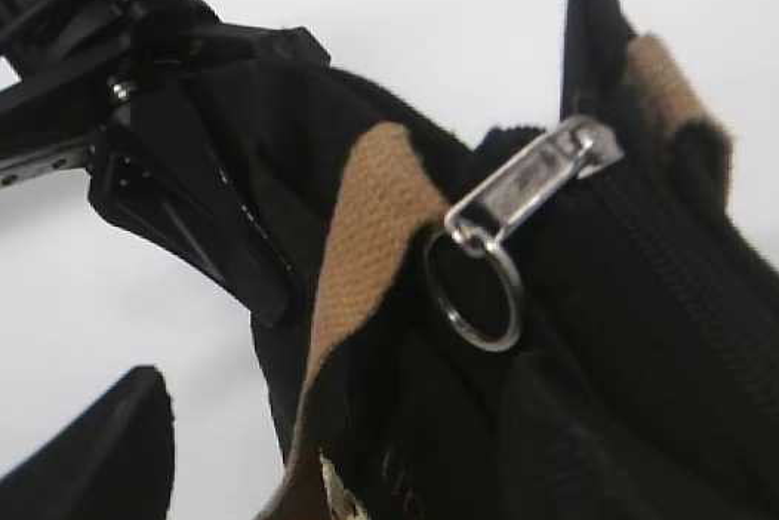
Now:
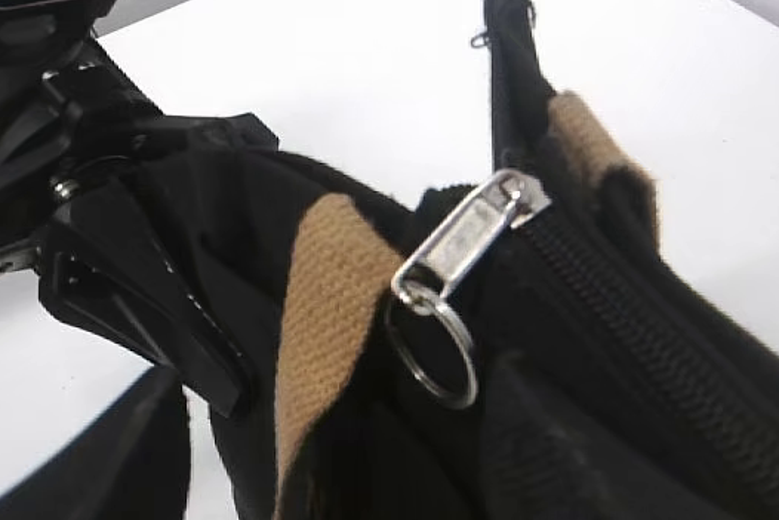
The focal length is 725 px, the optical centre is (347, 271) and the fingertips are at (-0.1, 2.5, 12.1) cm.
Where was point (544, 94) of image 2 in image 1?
[623, 34]
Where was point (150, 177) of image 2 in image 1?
[208, 84]
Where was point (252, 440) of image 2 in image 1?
[292, 351]
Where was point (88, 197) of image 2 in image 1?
[145, 100]
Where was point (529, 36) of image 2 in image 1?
out of view
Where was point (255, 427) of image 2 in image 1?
[296, 339]
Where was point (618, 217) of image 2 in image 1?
[690, 173]
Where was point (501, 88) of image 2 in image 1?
[578, 27]
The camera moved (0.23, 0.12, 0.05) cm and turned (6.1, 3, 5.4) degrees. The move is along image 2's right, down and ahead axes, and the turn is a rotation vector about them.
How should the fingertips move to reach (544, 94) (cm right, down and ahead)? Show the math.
Same point in image 1: (623, 34)
Lens distortion: small, but the parallax is too slight for a reliable depth
Estimated depth ≈ 13.4 cm
Right of the camera = (x − centre x) × depth / focal length = (544 − 347) × 13.4 / 725 = 3.6 cm
Down from the camera = (y − centre y) × depth / focal length = (94 − 271) × 13.4 / 725 = -3.3 cm
Offset = (right, down, depth) − fingertips = (3.6, -3.3, 13.4) − (-0.1, 2.5, 12.1) = (3.7, -5.8, 1.3) cm
Between the fingers? no
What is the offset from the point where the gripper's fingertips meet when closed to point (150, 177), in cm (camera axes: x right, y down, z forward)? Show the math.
Same point in image 1: (208, 84)
Lens distortion: small
Without the rotation = (208, 84) rotated by (-6.1, -3, -5.4) degrees = (158, 178)
Shift in x = 158 − 150 = 8 px, too small to triangulate
Estimated depth ≈ 20.4 cm
Right of the camera = (x − centre x) × depth / focal length = (150 − 347) × 20.4 / 725 = -5.5 cm
Down from the camera = (y − centre y) × depth / focal length = (177 − 271) × 20.4 / 725 = -2.6 cm
Offset = (right, down, depth) − fingertips = (-5.5, -2.6, 20.4) − (-0.1, 2.5, 12.1) = (-5.4, -5.1, 8.3) cm
Between the fingers? no
